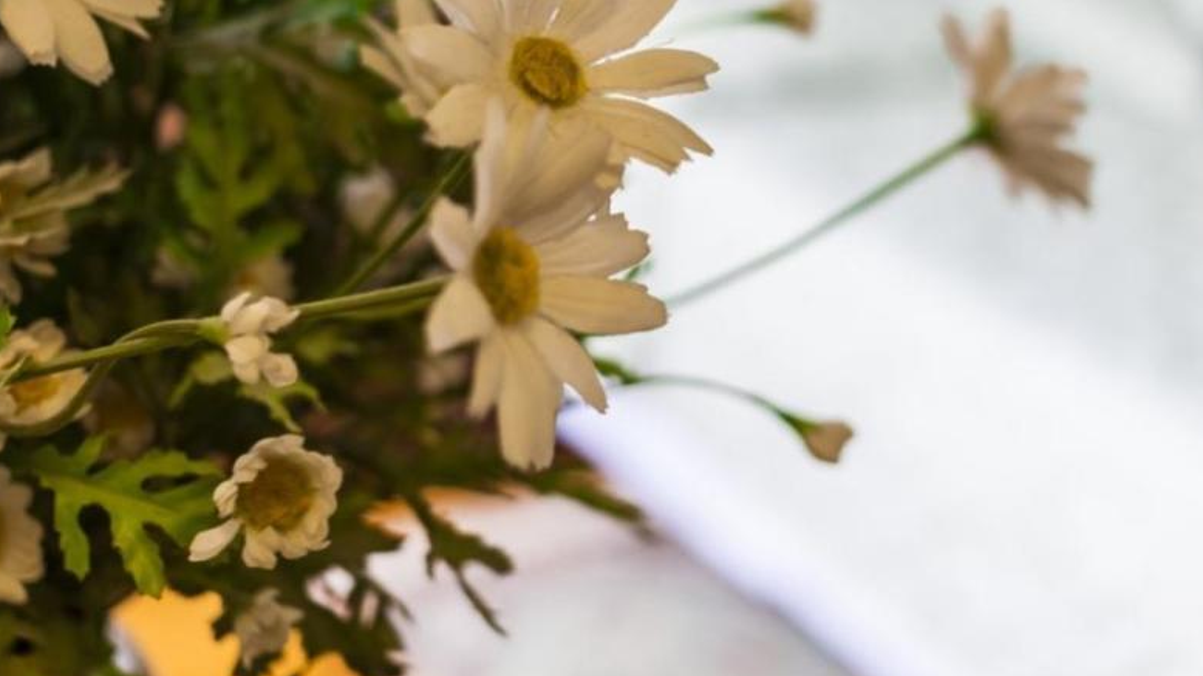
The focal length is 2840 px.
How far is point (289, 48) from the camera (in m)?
0.545
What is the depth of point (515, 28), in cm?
49.2
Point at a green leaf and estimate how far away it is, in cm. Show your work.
Location: (126, 505)
Opposite edges: (30, 472), (209, 518)
Size in pixels = sqrt((209 - 30)**2 + (518 - 472)**2) = 185 px
Physical size ~ 3.3 cm
Depth = focal length * physical size / size in pixels = 2840 * 3.3 / 185 = 50.7 cm
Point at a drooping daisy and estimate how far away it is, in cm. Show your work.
Location: (537, 279)
Opposite edges: (524, 464), (541, 116)
Size in pixels = sqrt((541 - 524)**2 + (464 - 116)**2) = 348 px
Physical size ~ 5.9 cm
Depth = focal length * physical size / size in pixels = 2840 * 5.9 / 348 = 48.1 cm
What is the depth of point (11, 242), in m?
0.509
